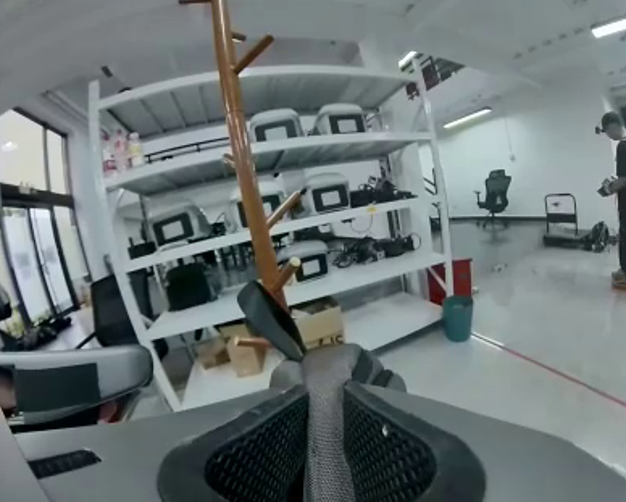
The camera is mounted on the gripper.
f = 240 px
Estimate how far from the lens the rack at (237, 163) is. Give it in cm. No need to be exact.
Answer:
38
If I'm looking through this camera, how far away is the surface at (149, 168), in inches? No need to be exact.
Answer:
40
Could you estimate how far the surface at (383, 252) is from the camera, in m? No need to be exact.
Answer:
1.71
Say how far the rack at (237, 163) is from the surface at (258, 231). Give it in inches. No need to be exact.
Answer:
5
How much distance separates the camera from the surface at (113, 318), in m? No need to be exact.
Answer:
1.35
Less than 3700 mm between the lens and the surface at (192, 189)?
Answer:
yes
